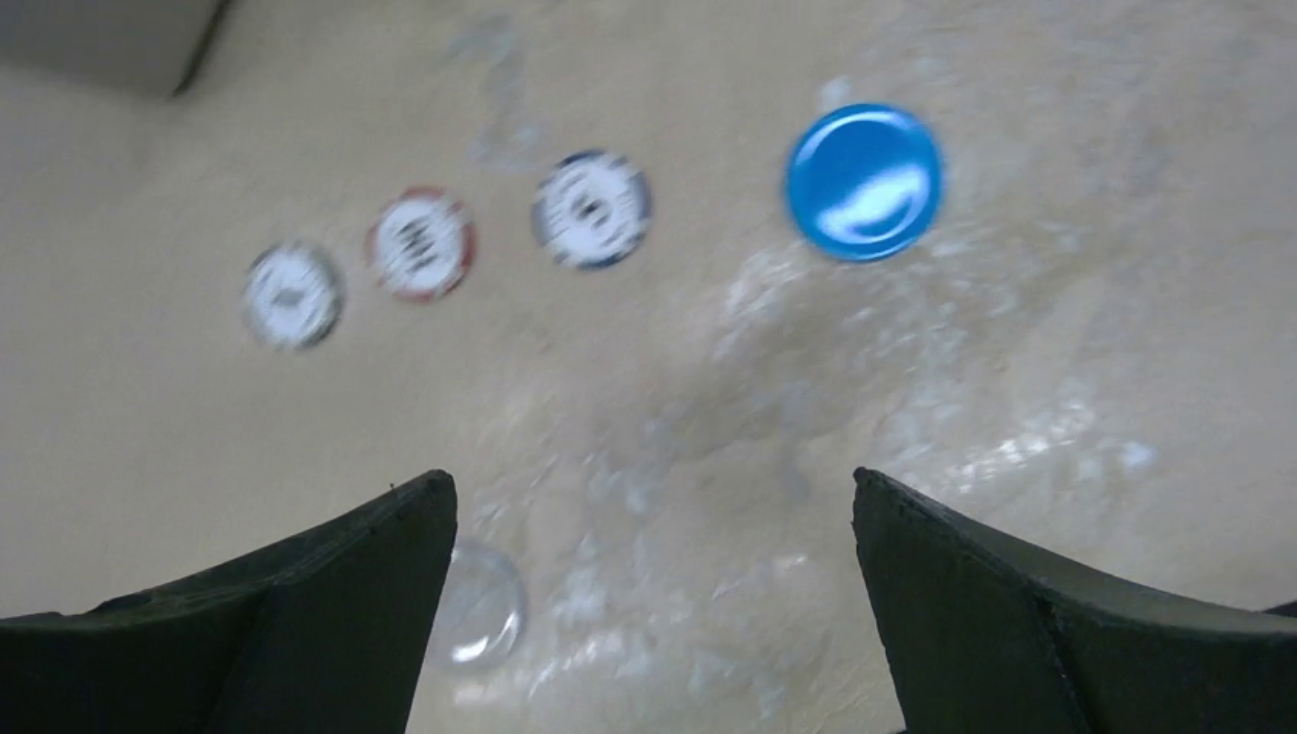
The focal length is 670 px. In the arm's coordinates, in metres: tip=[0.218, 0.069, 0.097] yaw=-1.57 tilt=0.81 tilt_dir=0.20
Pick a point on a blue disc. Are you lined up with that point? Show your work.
Blue disc: pixel (861, 184)
Spot straight below the gripper: (705, 444)
Gap right in the image ≈ 0.052 m
Gap up in the image ≈ 0.086 m
Image right, in the arm's axes = (cos(yaw), sin(yaw)) = (cos(-1.57), sin(-1.57)) = (0.001, -1.000)
Image up, in the arm's axes = (-sin(yaw), cos(yaw)) = (1.000, 0.001)
Move = gap right × image right + gap up × image up = 0.052 × (0.001, -1.000) + 0.086 × (1.000, 0.001) = (0.086, -0.052) m
Goal = tip + move = (0.218, 0.069) + (0.086, -0.052) = (0.304, 0.017) m
Length of the move = √(0.086² + (-0.052)²) = 0.100 m
Lined up (within 0.02 m)? 0.100 ≥ 0.02, so no
